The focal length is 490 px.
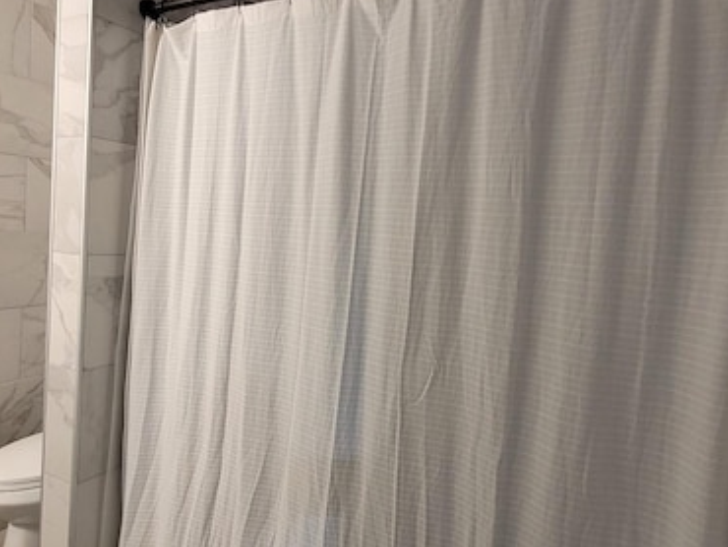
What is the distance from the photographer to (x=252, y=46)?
1092mm

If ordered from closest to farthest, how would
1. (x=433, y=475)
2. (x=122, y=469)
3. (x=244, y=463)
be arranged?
(x=433, y=475) → (x=244, y=463) → (x=122, y=469)

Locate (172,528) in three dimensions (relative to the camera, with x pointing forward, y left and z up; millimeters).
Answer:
(1203, 467, -618)

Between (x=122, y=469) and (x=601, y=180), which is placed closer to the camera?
(x=601, y=180)

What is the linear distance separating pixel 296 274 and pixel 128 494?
29.5 inches

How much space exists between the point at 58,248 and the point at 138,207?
23 cm

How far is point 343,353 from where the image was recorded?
1.01m

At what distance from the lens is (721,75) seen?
0.74 m

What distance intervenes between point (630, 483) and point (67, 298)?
1.29 m

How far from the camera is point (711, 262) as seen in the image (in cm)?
74

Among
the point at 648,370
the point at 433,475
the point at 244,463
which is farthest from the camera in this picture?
the point at 244,463

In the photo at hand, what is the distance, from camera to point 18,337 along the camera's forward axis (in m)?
1.97

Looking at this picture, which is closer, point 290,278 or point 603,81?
point 603,81

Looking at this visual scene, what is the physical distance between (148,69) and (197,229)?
46 centimetres

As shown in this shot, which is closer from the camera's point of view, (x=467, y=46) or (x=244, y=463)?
(x=467, y=46)

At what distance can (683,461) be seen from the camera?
777mm

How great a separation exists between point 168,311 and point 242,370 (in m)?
0.27

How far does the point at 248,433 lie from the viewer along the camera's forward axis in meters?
1.11

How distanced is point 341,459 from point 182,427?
16.8 inches

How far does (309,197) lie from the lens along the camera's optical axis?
104cm

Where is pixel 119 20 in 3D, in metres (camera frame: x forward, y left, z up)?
(1.23, 0.62, 0.64)

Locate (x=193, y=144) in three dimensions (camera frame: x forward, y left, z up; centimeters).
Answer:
(116, 41, 31)

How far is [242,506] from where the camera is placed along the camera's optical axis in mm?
1110
